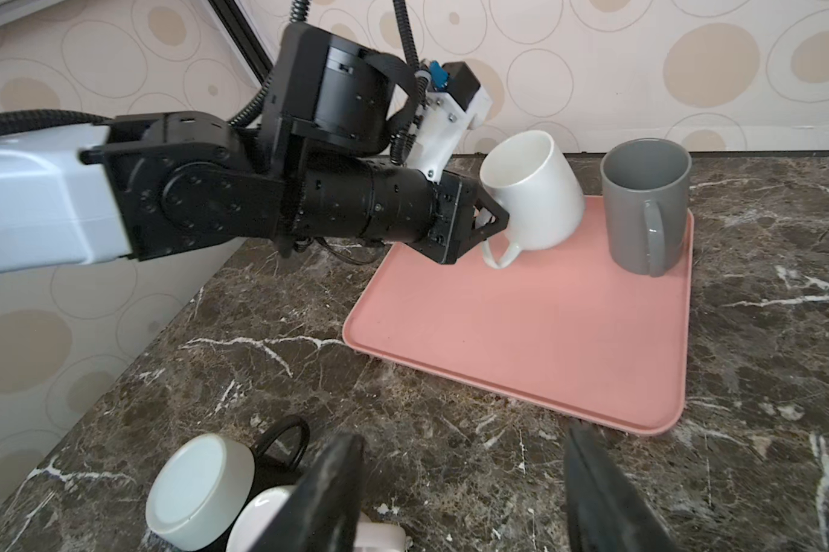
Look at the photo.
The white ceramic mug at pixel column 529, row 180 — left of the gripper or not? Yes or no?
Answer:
No.
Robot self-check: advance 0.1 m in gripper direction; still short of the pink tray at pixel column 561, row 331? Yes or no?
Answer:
Yes.
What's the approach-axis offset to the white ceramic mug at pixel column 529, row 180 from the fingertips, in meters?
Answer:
Around 0.292 m.
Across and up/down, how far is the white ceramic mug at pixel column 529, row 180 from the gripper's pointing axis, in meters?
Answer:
Right by 0.067 m; down by 0.055 m.
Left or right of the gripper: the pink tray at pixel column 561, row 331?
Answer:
Right.
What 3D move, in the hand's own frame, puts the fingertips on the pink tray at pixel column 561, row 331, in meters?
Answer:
Right by 0.107 m; down by 0.203 m; forward by 0.265 m.
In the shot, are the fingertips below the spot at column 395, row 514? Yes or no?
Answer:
No.
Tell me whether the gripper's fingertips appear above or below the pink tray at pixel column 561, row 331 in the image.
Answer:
Below.
